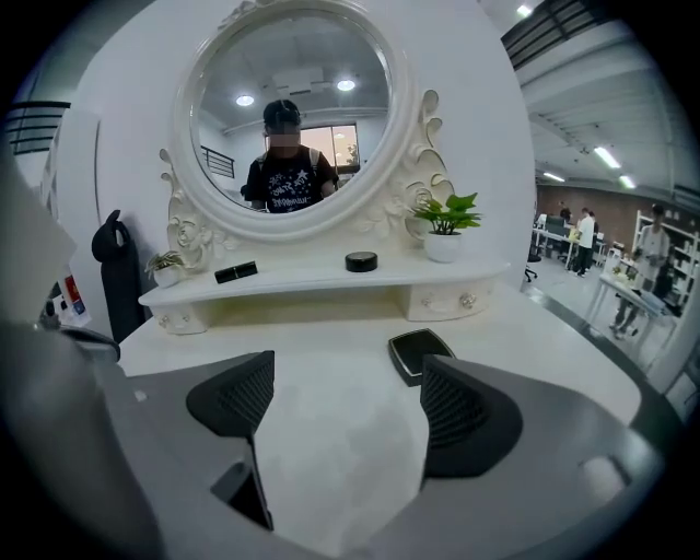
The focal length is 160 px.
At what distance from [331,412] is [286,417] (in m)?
0.05

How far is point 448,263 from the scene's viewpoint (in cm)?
23.1

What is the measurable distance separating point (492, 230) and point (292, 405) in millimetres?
493

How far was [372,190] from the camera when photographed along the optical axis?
26.9 centimetres

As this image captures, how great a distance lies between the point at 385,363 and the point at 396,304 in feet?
0.44

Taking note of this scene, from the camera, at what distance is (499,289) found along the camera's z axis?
0.981ft

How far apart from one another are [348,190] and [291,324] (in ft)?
0.84

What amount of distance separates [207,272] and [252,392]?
0.39 meters

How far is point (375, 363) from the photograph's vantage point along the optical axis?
19.0 cm

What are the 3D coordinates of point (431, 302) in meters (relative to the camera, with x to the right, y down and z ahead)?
(0.128, 0.041, 0.233)

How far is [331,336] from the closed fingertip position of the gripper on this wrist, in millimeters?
145

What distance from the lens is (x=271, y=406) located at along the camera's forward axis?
0.465 feet

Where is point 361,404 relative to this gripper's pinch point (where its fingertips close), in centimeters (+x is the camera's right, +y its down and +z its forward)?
(2.2, 7.9, 3.7)

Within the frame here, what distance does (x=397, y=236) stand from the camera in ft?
1.02

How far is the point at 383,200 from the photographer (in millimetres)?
286

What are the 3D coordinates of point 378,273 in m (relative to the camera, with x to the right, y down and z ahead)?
(0.044, -0.002, 0.226)

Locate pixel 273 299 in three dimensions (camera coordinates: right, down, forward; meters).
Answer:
(-0.161, 0.052, 0.344)

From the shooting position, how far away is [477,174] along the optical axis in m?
0.26

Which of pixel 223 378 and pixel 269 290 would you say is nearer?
pixel 223 378

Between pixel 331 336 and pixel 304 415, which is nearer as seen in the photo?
pixel 304 415

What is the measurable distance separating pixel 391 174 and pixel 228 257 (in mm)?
371

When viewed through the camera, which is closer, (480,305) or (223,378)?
(223,378)

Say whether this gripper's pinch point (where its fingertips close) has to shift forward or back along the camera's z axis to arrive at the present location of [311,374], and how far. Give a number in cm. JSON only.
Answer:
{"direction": "forward", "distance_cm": 7.6}

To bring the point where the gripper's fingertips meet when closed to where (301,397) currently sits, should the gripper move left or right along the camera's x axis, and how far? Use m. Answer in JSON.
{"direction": "left", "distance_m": 0.043}

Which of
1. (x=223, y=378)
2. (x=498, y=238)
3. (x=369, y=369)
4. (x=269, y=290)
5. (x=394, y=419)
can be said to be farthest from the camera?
(x=498, y=238)

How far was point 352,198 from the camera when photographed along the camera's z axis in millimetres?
273

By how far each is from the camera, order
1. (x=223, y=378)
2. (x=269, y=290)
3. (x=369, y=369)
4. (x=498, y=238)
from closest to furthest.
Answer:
(x=223, y=378)
(x=369, y=369)
(x=269, y=290)
(x=498, y=238)
